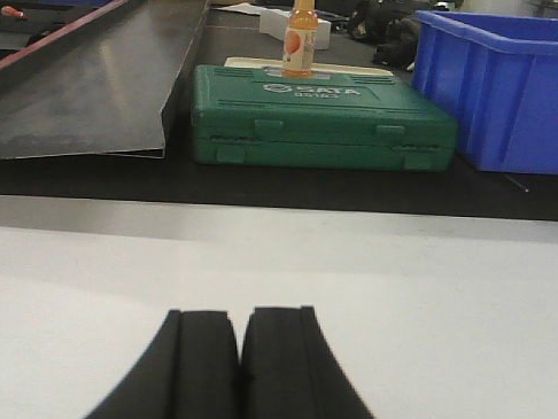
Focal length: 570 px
From this vantage point, how far off is the white tabletop at (22,297)? Use a full sentence.
The white tabletop at (22,297) has a depth from the camera of 48.5 cm.
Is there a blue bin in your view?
Yes, there is a blue bin at the right.
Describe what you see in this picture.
Black gripper fingers point toward an empty white surface, and behind it on a dark surface are a green SATA case, a bottle with an orange label, a blue plastic bin and a dark panel.
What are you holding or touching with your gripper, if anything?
Nothing that can be seen.
